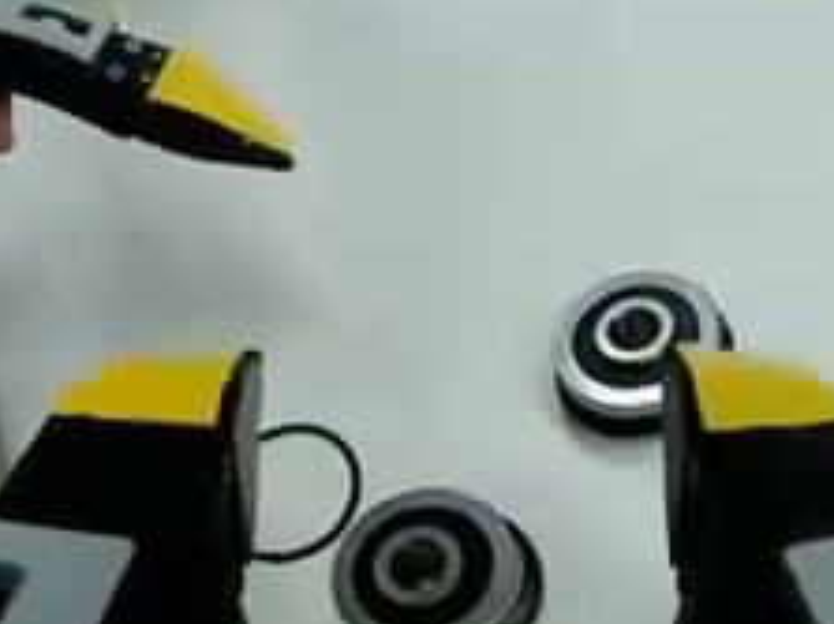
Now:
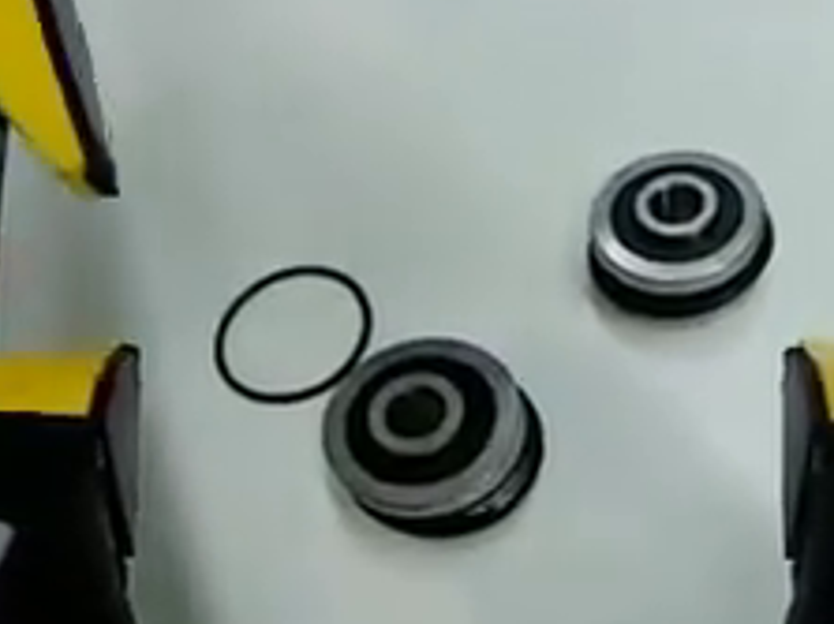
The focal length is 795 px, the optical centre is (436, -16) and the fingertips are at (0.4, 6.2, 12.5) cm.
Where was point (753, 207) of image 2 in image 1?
[708, 317]
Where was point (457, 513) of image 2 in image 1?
out of view
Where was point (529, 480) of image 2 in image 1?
[532, 611]
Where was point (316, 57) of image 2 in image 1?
[269, 203]
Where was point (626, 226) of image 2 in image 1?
[589, 356]
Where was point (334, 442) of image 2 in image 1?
[344, 596]
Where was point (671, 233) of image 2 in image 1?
[633, 359]
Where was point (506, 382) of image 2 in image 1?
[498, 525]
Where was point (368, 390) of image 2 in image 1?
[369, 546]
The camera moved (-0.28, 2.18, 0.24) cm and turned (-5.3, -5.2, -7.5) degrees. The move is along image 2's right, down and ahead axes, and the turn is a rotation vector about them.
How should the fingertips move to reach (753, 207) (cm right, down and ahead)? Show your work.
Same point in image 1: (708, 317)
Lens distortion: too large to triangulate
Depth: about 16.6 cm
Right of the camera: about 7.2 cm
Down from the camera: about 5.1 cm
From the fingertips = (right, down, depth) - fingertips = (7.2, 5.1, 16.6) - (0.4, 6.2, 12.5) = (6.8, -1.1, 4.1) cm
Between the fingers? no
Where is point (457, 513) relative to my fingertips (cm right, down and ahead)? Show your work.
Same point in image 1: out of view, so can't triangulate
Depth: about 12.5 cm
Right of the camera: about 0.4 cm
Down from the camera: about 9.9 cm
From the fingertips = (right, down, depth) - fingertips = (0.4, 9.9, 12.5) - (0.4, 6.2, 12.5) = (0.0, 3.7, 0.0) cm
Between the fingers? no
